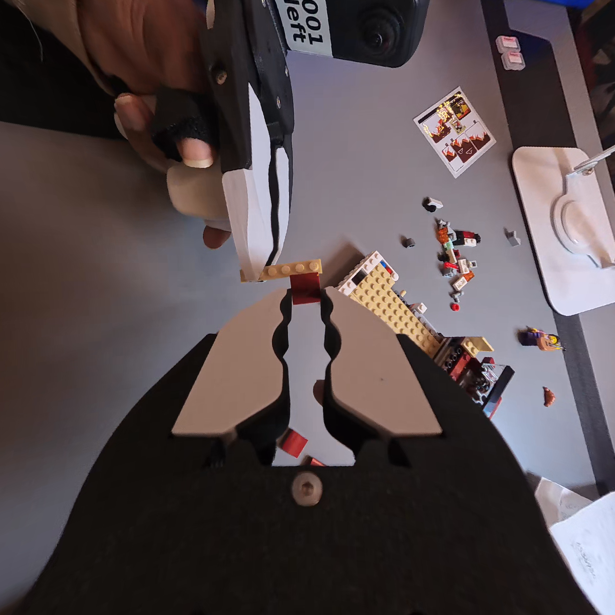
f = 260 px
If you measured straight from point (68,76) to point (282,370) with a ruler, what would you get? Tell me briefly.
Straight line: 10.5 inches.

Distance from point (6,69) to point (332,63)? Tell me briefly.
About 10.6 inches apart.

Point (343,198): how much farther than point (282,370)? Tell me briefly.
Looks like 7.0 inches.

